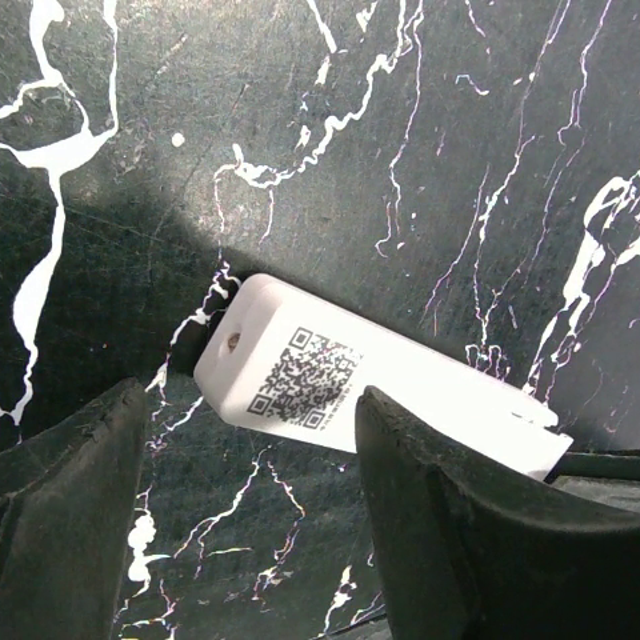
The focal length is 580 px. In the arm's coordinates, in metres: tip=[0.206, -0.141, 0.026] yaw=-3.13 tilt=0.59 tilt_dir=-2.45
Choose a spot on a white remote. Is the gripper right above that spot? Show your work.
White remote: pixel (298, 354)
Spot straight below the gripper: (248, 394)
Error right in the image ≈ 0.010 m
Error up in the image ≈ 0.014 m
Image right, in the arm's axes = (cos(yaw), sin(yaw)) = (cos(-3.13), sin(-3.13)) = (-1.000, -0.012)
Image up, in the arm's axes = (-sin(yaw), cos(yaw)) = (0.012, -1.000)
Move = error right · image right + error up · image up = 0.010 · (-1.000, -0.012) + 0.014 · (0.012, -1.000) = (-0.010, -0.014) m
Goal = tip + move = (0.206, -0.141) + (-0.010, -0.014) = (0.196, -0.155) m
Length of the move = √((-0.010)² + (-0.014)²) = 0.017 m
Lined up (within 0.02 m)? 0.017 < 0.02, so yes
